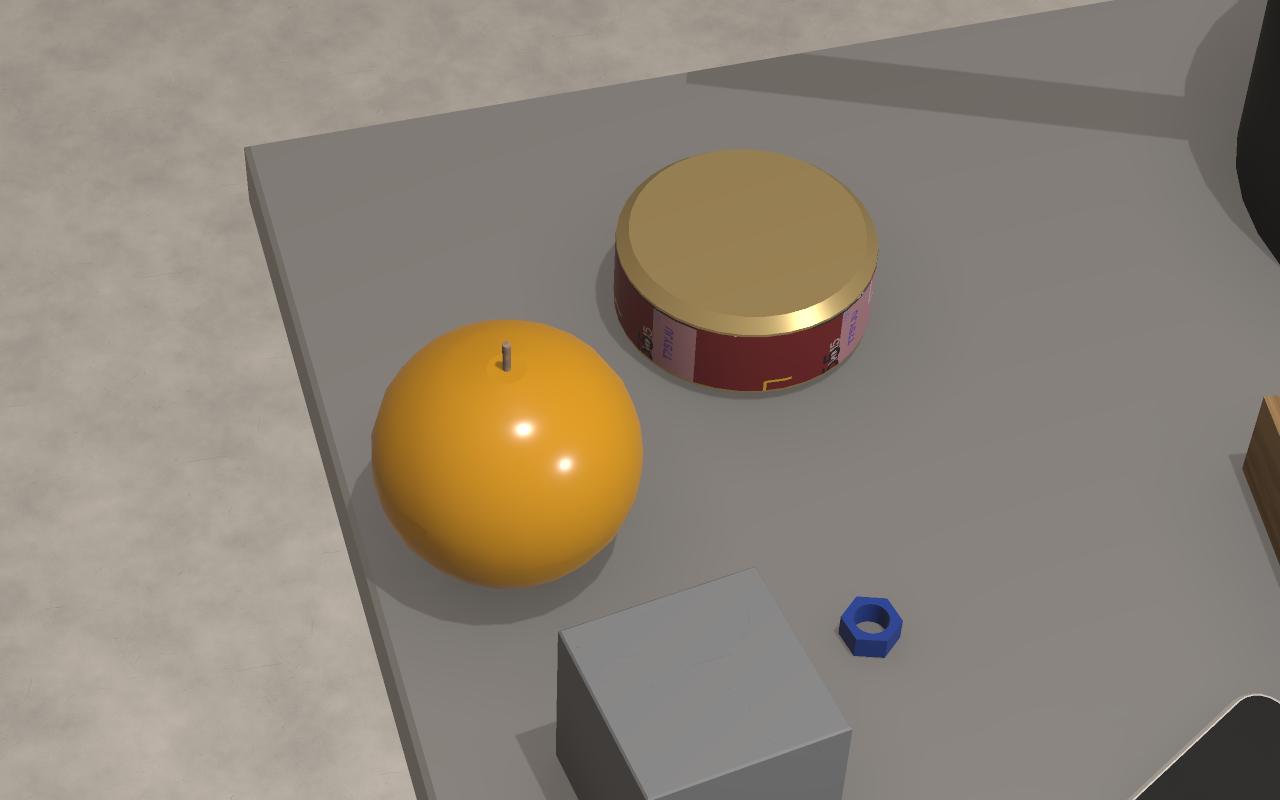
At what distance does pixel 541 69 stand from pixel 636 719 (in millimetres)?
1708

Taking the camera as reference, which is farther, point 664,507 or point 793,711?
point 664,507

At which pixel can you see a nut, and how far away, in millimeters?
(874,614), 822 millimeters

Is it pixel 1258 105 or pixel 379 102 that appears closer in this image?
pixel 1258 105

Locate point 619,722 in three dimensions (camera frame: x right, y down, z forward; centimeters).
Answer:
(-0.5, 8.5, 72.5)

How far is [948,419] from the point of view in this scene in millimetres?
881

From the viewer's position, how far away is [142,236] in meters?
2.238

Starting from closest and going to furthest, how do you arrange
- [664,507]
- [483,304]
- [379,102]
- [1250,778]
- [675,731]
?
[675,731] < [1250,778] < [664,507] < [483,304] < [379,102]

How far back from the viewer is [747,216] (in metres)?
0.890

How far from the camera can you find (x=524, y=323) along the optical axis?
2.656ft

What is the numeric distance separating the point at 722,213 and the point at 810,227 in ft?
0.095

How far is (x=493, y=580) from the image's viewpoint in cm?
80.0

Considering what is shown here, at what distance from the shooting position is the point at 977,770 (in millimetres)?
791

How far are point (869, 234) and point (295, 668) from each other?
1139mm

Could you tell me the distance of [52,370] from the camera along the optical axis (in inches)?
84.11

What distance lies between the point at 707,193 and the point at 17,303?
1386mm

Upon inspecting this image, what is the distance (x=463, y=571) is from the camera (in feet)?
2.619

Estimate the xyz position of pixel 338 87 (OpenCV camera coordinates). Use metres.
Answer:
(-0.260, -0.269, 2.367)
